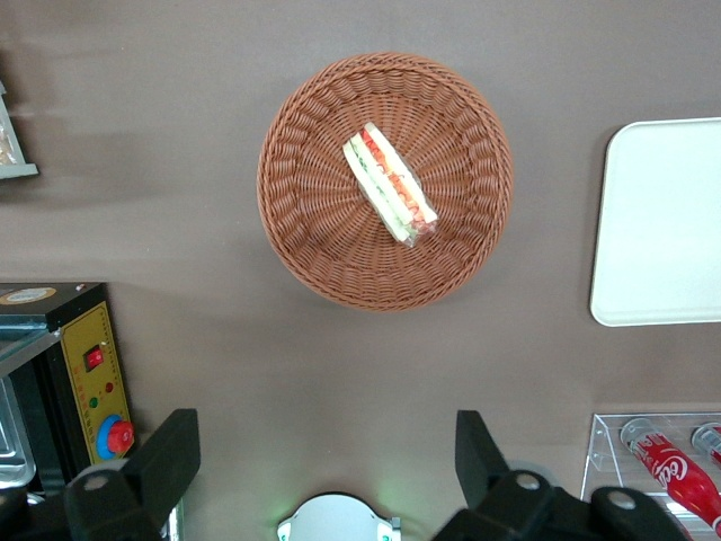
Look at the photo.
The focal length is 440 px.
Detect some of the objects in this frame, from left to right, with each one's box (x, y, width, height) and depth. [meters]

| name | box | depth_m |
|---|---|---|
| round wicker basket | [258, 53, 255, 258] | 0.555 |
| wrapped sandwich | [342, 123, 95, 124] | 0.451 |
| clear plastic bin | [581, 413, 140, 128] | 0.669 |
| white rectangular tray | [590, 118, 131, 209] | 0.570 |
| red soda bottle | [621, 418, 100, 118] | 0.520 |

